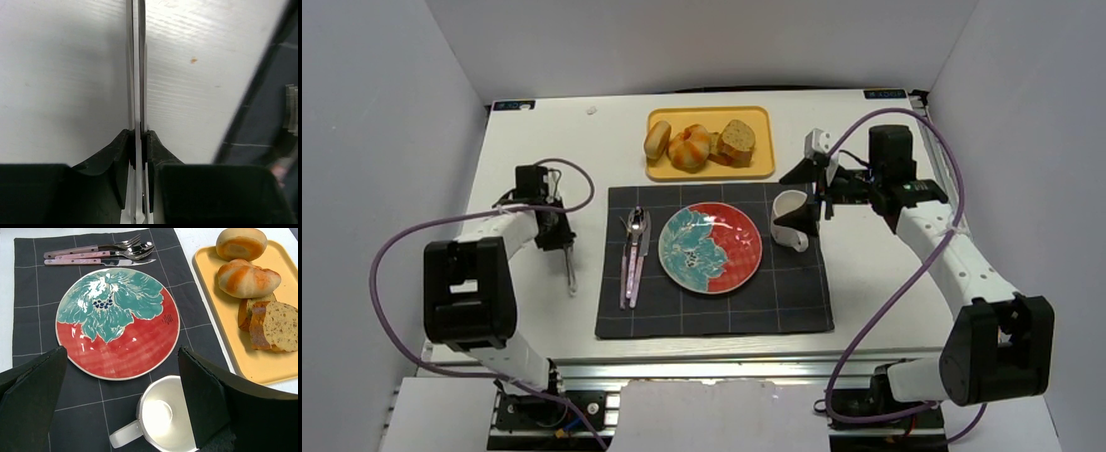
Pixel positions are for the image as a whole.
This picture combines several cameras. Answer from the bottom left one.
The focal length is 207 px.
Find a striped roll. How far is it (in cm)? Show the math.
Position in the image: (248, 277)
Endpoints: (218, 270), (273, 291)
Apparent size = √((273 - 218)² + (291 - 270)²) = 59 px
Actual size ≈ 10.6 cm
Depth = focal length × actual size / apparent size = 207 × 10.6 / 59 = 37.2 cm
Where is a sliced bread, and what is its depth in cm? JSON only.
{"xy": [273, 326], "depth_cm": 34.6}
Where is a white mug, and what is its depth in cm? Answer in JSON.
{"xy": [165, 420], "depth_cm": 31.1}
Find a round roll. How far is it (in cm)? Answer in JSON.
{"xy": [241, 242], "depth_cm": 40.1}
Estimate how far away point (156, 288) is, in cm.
39.6
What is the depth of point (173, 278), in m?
0.431
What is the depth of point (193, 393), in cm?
12.2
